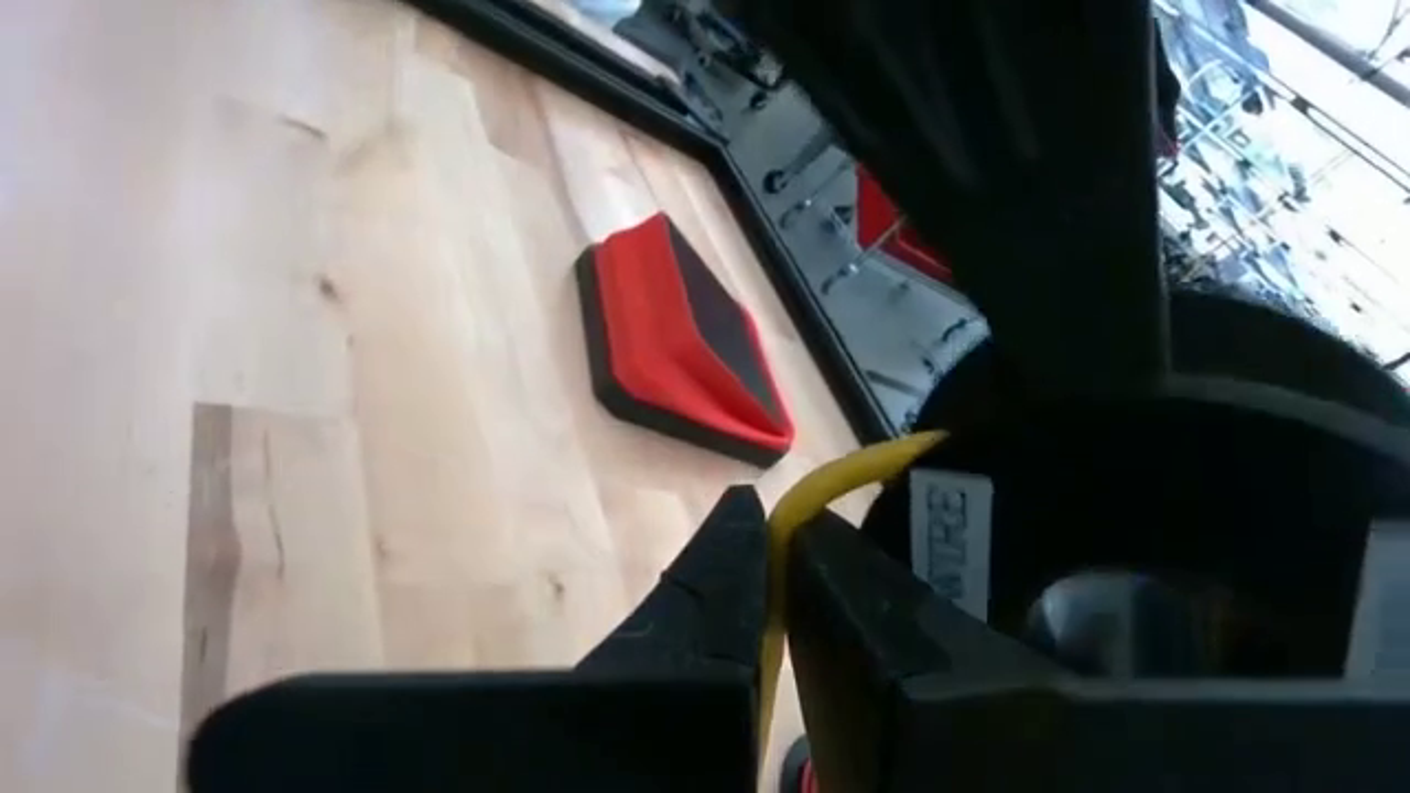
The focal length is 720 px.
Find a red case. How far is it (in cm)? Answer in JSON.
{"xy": [679, 340], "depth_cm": 30.7}
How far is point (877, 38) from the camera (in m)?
0.07
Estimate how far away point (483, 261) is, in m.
0.32
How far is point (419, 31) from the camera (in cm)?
42.3
